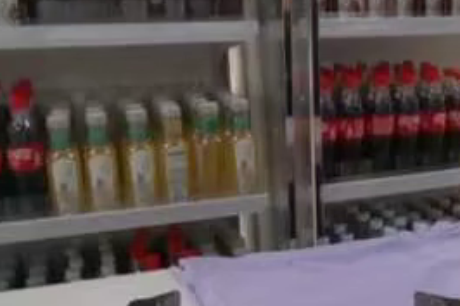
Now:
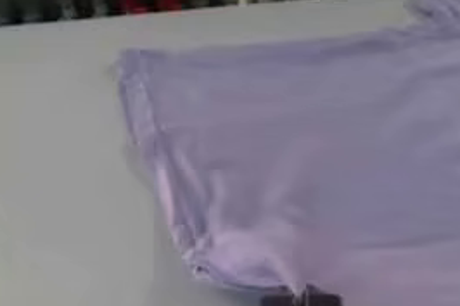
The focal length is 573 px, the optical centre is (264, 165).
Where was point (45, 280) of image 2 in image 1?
out of view
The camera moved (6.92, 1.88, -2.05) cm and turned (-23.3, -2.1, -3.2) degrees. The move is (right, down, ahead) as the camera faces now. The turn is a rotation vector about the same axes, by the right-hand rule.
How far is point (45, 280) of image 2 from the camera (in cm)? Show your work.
Same point in image 1: out of view, so can't triangulate
Depth ≈ 32.4 cm
